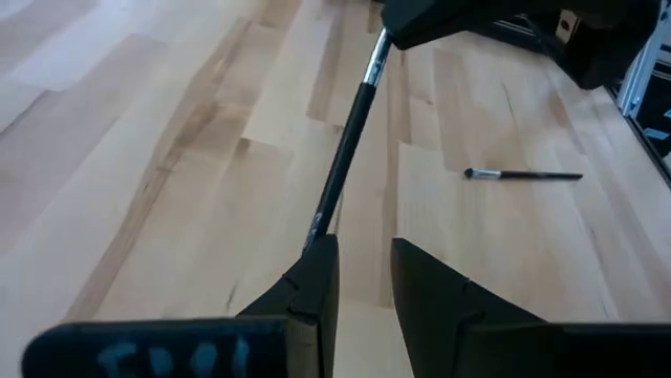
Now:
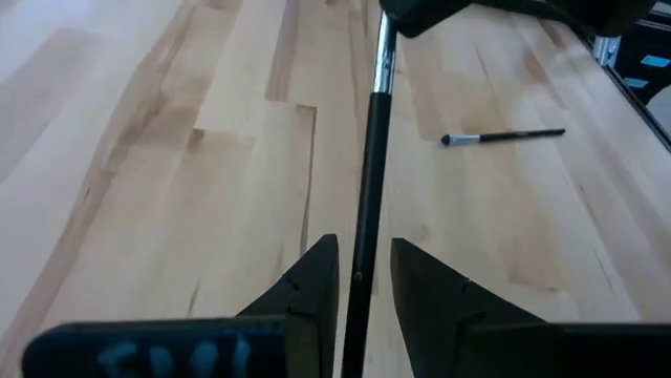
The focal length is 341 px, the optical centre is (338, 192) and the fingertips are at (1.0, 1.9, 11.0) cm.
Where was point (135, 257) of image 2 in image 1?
[183, 253]
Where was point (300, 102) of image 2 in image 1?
[337, 123]
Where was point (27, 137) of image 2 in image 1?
[97, 132]
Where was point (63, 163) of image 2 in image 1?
[126, 158]
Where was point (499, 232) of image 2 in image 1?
[511, 266]
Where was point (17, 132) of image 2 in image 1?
[88, 127]
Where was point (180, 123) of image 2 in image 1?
[230, 131]
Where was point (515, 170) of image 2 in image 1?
[531, 209]
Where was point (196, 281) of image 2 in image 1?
[234, 283]
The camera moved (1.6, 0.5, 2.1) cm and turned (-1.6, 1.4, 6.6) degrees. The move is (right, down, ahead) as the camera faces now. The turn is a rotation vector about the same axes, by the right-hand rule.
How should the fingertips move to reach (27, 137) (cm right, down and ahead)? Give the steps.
Same point in image 1: (97, 132)
Lens distortion: small
Corrected for the turn = (97, 132) rotated by (1.6, -1.4, -6.6) degrees = (77, 150)
Shift in x = 77 - 27 = 50 px
Pixels from centre = 77 - 338 = -261 px
Depth = (focal length × move right - pixels from centre × move ahead) / shift = (341 × 1.6 - (-261) × 2.1) / 50 = (545.6 - (-548.1)) / 50 = 1093.7 / 50 = 21.9 cm
Right of the camera ≈ -20.3 cm
Down from the camera ≈ -3.6 cm
Offset = (right, down, depth) - fingertips = (-20.3, -3.6, 21.9) - (1.0, 1.9, 11.0) = (-21.3, -5.5, 10.9) cm
Is that point where the fingertips would close? no
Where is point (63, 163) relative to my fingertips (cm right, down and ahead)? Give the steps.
Same point in image 1: (126, 158)
Lens distortion: small
Corrected for the turn = (126, 158) rotated by (1.6, -1.4, -6.6) degrees = (111, 173)
Shift in x = 111 - 63 = 48 px
Pixels from centre = 111 - 338 = -227 px
Depth = (focal length × move right - pixels from centre × move ahead) / shift = (341 × 1.6 - (-227) × 2.1) / 48 = (545.6 - (-476.7)) / 48 = 1022.3 / 48 = 21.3 cm
Right of the camera ≈ -17.5 cm
Down from the camera ≈ -1.8 cm
Offset = (right, down, depth) - fingertips = (-17.5, -1.8, 21.3) - (1.0, 1.9, 11.0) = (-18.5, -3.7, 10.3) cm
Is that point where the fingertips would close? no
